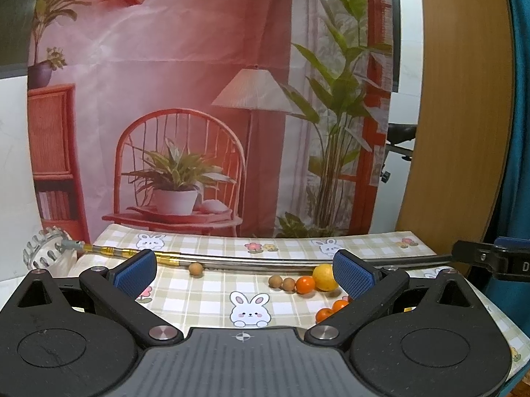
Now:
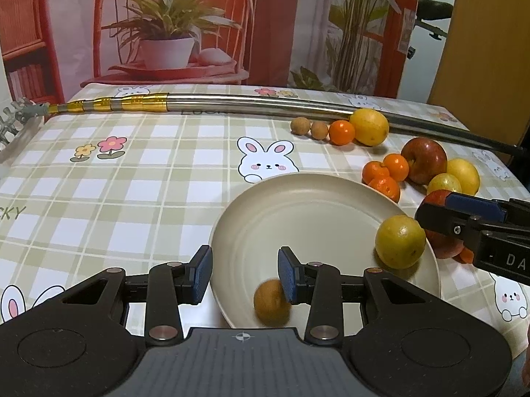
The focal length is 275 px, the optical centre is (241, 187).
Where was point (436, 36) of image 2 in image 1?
[407, 157]
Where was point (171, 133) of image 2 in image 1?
[183, 286]
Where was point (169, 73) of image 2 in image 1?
[177, 218]
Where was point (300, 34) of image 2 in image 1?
[284, 185]
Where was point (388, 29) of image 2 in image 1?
[360, 167]
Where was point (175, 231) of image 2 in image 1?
hidden
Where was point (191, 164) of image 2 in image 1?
[198, 312]
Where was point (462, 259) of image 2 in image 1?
hidden
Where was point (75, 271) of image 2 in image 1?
hidden
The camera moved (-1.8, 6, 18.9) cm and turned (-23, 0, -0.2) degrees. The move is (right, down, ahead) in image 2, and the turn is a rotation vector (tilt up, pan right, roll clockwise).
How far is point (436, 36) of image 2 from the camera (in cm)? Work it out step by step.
In image 1: (407, 157)
Lens distortion: too large to triangulate
Depth ≈ 79.0 cm
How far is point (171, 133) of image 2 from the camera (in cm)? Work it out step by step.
In image 1: (183, 286)
Lens distortion: too large to triangulate
Depth ≈ 39.0 cm
